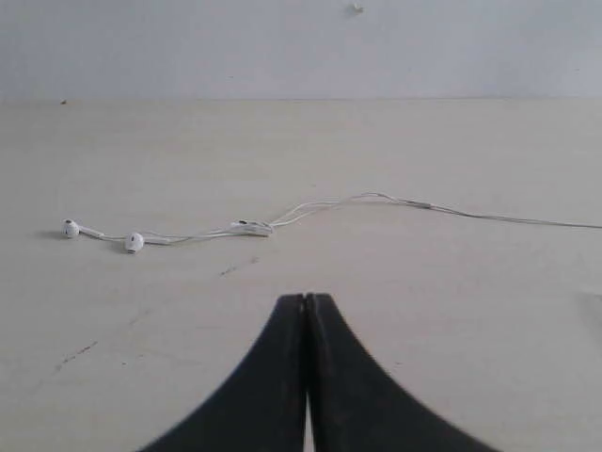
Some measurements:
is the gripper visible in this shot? Yes, its dark fingers are at the bottom of the frame.
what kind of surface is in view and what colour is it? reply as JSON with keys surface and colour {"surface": "flat, scuffed surface", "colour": "beige"}
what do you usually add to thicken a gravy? Flour or cornstarch
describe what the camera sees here A pair of white wired earbuds lies stretched out on a scuffed beige surface, with a pale wall behind and a dark gripper at the bottom of the frame.
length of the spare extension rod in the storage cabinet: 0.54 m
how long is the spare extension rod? The spare extension rod is 0.54 m long.
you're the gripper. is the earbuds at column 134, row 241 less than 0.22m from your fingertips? No.
